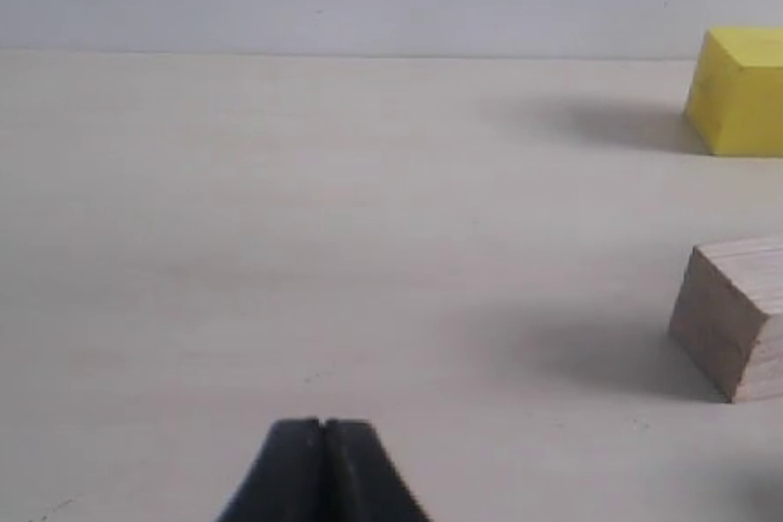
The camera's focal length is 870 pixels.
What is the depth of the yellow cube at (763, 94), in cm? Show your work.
Physical span ~ 7.7 cm
Edges: (762, 154), (766, 29)
Span in pixels = sqrt((766 - 762)**2 + (154 - 29)**2) = 125 px
Distance = focal length * physical span / span in pixels = 870 * 7.7 / 125 = 53.6 cm
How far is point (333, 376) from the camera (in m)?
0.38
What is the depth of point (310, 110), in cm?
59.0
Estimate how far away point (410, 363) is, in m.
0.39
